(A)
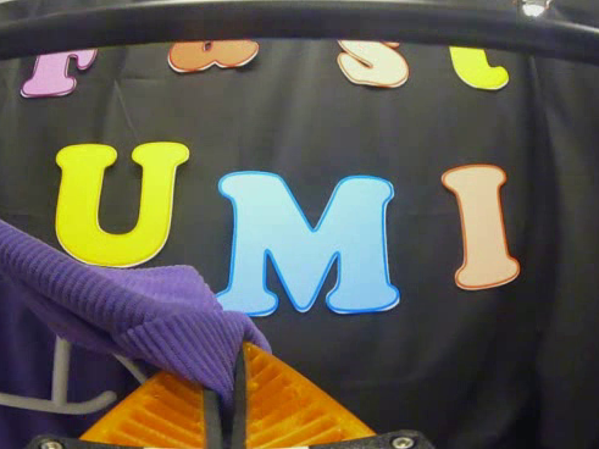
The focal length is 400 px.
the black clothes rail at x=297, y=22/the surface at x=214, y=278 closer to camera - the black clothes rail at x=297, y=22
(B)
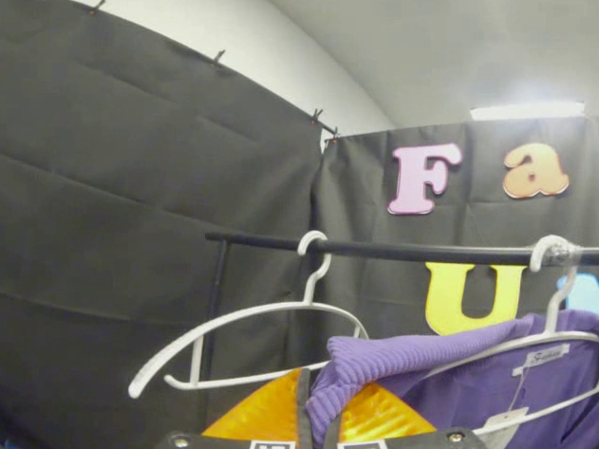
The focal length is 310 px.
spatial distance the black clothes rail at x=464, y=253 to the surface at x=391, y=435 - 24.7 cm
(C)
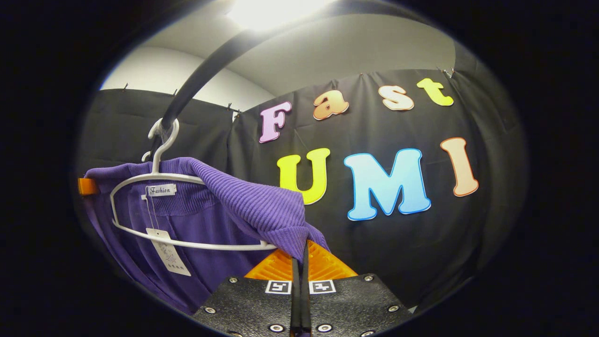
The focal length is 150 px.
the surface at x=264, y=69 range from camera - 181.6 cm
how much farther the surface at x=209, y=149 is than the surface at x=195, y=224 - 100.9 cm
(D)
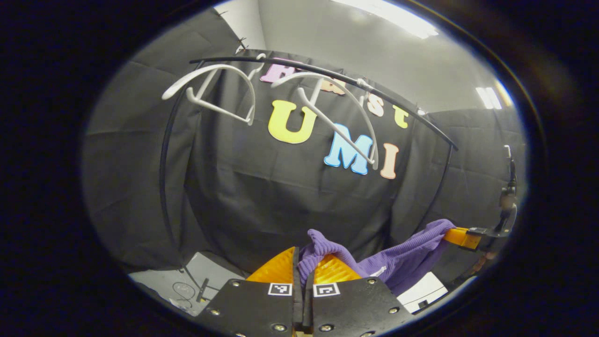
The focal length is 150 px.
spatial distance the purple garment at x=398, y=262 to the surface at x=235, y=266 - 124.6 cm
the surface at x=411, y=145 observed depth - 84.0 cm
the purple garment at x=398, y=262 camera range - 13.6 cm
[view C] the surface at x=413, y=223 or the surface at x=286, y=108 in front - the surface at x=413, y=223
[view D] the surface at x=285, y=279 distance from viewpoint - 7.7 cm
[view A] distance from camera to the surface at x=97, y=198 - 76.4 cm
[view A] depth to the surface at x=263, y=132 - 80.7 cm
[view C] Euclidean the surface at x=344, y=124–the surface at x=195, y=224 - 79.1 cm
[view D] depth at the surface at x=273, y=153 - 83.8 cm
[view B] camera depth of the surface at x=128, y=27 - 77.7 cm
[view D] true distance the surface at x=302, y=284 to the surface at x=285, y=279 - 1.2 cm
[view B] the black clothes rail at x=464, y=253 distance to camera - 27.3 cm
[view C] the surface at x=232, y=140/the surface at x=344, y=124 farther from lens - the surface at x=232, y=140
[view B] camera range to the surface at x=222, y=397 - 82.0 cm
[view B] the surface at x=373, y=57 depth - 203.4 cm
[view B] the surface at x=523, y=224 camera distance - 77.2 cm
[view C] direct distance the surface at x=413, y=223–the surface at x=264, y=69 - 262.5 cm
